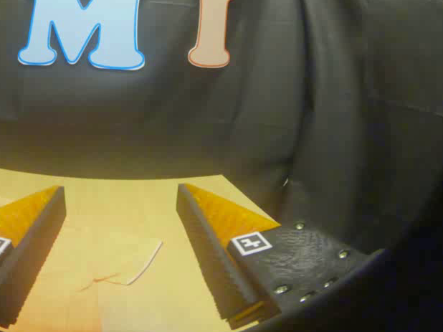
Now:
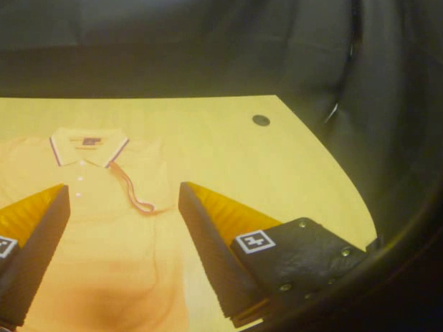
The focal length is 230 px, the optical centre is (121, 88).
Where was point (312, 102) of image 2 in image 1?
[262, 175]
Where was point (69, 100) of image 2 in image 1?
[4, 171]
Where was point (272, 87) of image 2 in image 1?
[216, 168]
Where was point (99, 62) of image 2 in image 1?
[36, 138]
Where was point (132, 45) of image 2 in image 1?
[70, 125]
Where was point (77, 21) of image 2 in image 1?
[19, 95]
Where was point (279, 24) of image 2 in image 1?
[226, 103]
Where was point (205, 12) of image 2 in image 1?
[146, 94]
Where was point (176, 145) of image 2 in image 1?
[102, 228]
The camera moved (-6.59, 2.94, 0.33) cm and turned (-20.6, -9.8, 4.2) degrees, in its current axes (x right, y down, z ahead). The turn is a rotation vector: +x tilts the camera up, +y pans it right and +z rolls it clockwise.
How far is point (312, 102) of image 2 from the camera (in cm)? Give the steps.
Match in image 1: (262, 175)
Lens distortion: too large to triangulate
Estimated depth ≈ 61.9 cm
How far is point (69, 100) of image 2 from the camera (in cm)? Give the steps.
Match in image 1: (4, 171)
Lens distortion: too large to triangulate
Estimated depth ≈ 68.5 cm
